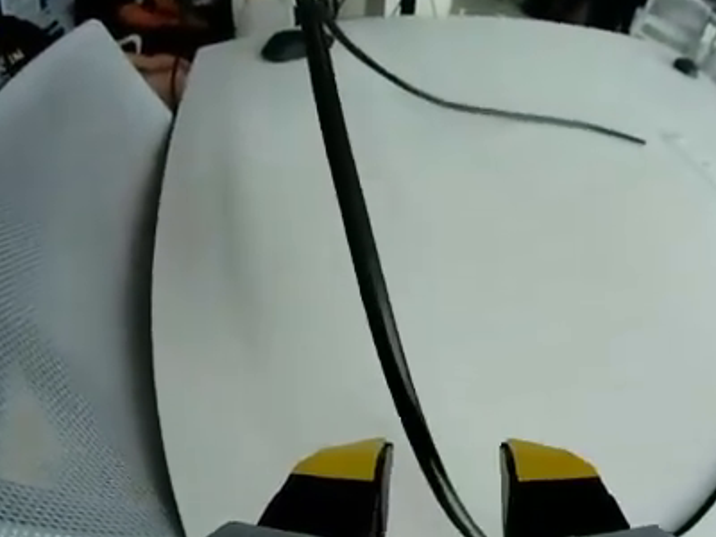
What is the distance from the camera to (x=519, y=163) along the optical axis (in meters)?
0.304

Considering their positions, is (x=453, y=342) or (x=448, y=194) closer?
(x=453, y=342)

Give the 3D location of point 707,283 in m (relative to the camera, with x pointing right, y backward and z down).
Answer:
(0.286, -0.216, 0.015)

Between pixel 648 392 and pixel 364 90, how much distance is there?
38.7 centimetres

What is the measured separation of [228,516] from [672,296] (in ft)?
1.062

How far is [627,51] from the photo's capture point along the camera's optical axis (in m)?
0.573

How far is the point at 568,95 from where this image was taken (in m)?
0.397

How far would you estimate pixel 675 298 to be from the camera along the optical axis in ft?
0.696

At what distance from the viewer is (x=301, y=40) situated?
1.431 ft

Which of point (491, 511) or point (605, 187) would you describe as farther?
point (605, 187)

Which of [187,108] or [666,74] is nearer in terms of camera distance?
[187,108]

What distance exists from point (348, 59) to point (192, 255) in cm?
33.6

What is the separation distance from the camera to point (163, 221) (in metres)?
0.277

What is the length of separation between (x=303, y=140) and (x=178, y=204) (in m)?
0.125

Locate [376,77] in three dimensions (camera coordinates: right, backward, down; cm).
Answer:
(1.5, -40.7, -22.3)

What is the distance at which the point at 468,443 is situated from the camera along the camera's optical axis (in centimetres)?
17.2

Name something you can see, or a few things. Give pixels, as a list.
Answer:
- cable [360,246]

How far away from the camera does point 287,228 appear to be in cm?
26.5
